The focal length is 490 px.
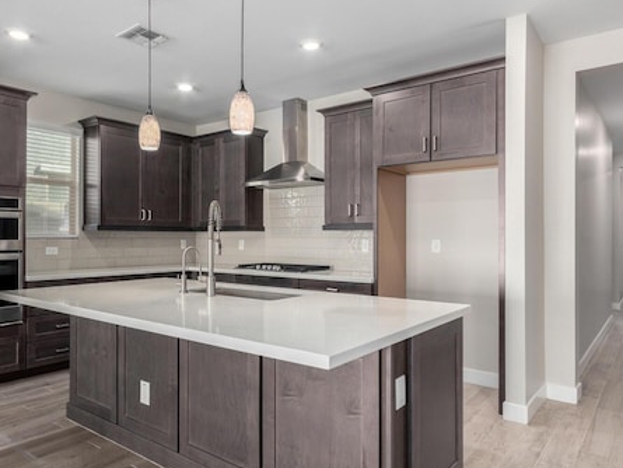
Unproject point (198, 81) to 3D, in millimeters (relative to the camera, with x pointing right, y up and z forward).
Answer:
(-1080, 1440, 4581)

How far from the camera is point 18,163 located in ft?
12.9

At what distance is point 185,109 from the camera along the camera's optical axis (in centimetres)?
559

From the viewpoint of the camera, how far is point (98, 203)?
484 cm

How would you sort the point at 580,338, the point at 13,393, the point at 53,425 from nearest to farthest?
the point at 53,425 < the point at 13,393 < the point at 580,338

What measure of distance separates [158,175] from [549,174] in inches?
151

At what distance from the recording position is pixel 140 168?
5.21 metres

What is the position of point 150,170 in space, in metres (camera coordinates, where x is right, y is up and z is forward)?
(-1.79, 0.71, 5.32)

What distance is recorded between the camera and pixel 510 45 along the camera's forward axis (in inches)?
134

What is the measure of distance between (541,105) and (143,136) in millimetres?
2871

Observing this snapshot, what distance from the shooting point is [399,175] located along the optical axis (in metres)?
4.53

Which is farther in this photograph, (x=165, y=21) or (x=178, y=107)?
(x=178, y=107)

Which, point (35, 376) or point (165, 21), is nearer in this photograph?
point (165, 21)

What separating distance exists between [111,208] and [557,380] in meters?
4.27

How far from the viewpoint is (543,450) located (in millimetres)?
2923

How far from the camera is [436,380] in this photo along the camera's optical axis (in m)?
2.16

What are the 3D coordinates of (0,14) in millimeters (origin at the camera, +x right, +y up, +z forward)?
(-2036, 1437, 3055)

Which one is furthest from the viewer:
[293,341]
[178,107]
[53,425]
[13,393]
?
[178,107]

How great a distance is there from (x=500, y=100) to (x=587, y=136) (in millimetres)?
1691

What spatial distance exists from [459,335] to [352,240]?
8.78 feet

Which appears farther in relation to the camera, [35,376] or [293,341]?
[35,376]

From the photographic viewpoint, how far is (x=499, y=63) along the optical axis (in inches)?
136

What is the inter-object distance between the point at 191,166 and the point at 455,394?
4.33 meters
